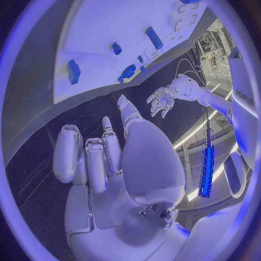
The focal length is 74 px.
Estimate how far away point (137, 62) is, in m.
0.238
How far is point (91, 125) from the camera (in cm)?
72.6
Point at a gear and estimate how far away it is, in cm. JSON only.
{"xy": [128, 72], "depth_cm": 23.5}
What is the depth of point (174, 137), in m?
1.273
